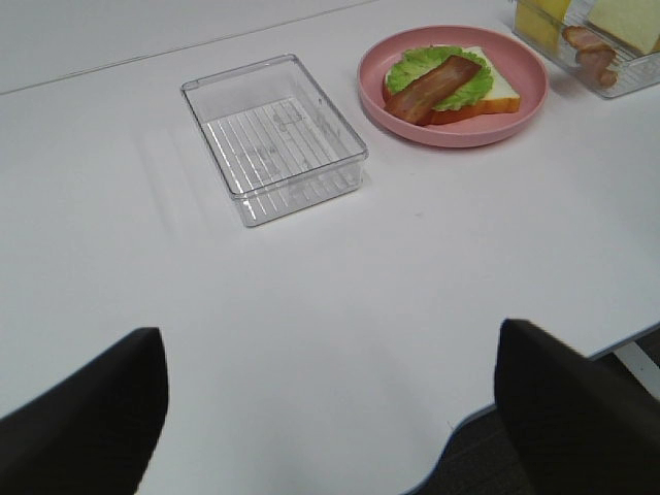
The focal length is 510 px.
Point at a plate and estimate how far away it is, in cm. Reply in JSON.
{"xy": [517, 62], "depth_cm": 59.4}
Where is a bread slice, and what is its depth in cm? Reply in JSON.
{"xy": [500, 100], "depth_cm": 54.8}
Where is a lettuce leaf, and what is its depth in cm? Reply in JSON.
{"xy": [418, 61], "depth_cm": 59.0}
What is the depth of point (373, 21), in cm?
71.4
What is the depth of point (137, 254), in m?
0.454
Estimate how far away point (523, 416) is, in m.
0.107
